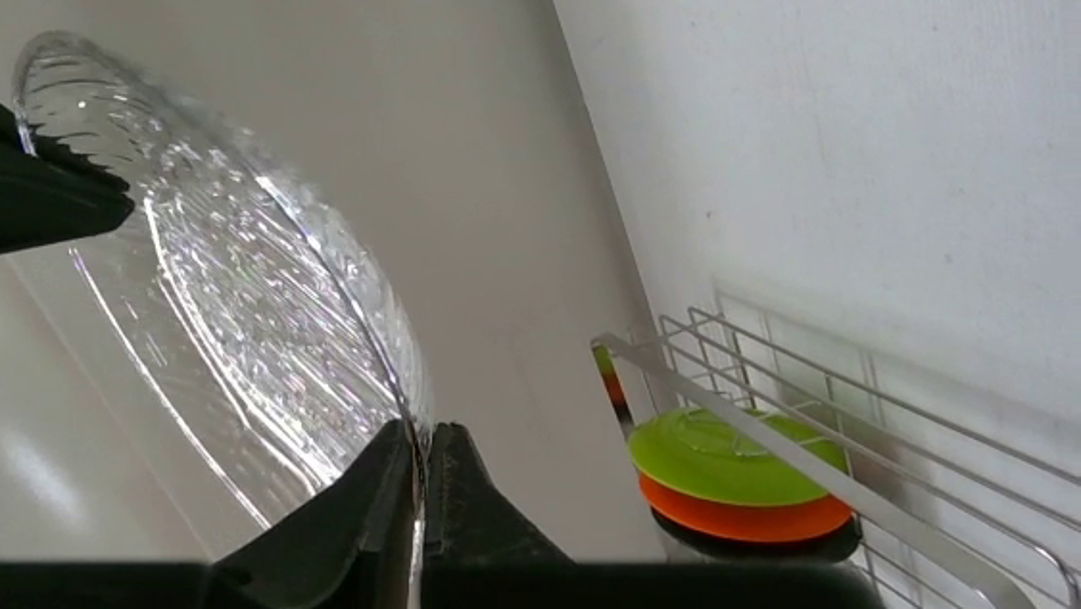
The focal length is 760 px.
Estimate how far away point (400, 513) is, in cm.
11.6
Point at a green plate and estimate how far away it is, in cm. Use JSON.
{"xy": [686, 450], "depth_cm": 53.8}
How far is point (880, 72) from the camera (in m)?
0.366
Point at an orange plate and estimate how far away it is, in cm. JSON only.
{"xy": [809, 519], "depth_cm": 49.8}
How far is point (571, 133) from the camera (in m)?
0.734
